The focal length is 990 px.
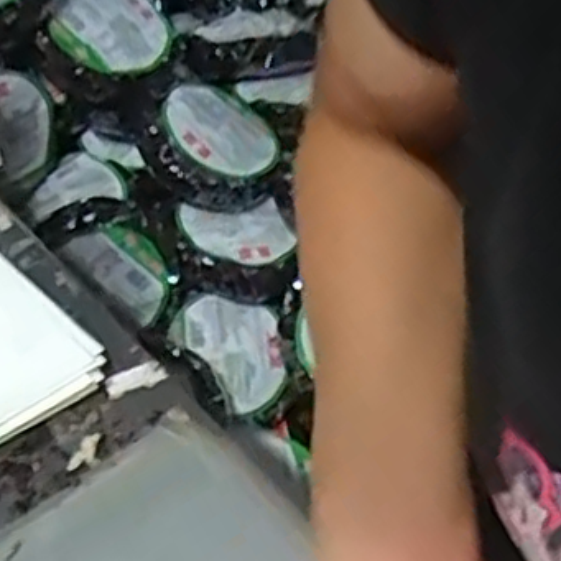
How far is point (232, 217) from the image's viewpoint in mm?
1174

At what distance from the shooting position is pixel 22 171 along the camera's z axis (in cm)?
118.2

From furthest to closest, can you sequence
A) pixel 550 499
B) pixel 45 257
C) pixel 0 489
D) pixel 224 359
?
1. pixel 224 359
2. pixel 45 257
3. pixel 0 489
4. pixel 550 499

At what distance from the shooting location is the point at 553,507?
28.7 cm

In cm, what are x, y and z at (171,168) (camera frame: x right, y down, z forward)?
(-12.7, -13.0, 114.9)

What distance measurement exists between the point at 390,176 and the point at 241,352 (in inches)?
29.72

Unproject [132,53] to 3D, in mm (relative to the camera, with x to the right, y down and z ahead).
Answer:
(-181, -277, 1204)

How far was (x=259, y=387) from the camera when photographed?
46.36 inches

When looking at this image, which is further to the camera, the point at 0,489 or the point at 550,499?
the point at 0,489

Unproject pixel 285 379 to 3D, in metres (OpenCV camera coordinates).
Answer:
(0.005, 0.119, 1.193)

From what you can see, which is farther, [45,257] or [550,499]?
[45,257]

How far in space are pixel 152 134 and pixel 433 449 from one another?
0.860 m

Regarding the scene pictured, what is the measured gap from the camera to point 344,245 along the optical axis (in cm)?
42.3

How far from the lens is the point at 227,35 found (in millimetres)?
1412

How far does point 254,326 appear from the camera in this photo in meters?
1.181

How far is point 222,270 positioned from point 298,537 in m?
0.661

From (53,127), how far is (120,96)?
0.111 metres

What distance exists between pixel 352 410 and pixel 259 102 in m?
0.982

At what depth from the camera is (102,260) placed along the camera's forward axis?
107.9cm

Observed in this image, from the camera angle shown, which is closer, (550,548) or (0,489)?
(550,548)

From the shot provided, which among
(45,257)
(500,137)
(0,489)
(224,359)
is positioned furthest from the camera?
(224,359)

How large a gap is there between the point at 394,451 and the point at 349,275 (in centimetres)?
7.9

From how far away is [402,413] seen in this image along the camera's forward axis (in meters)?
0.380
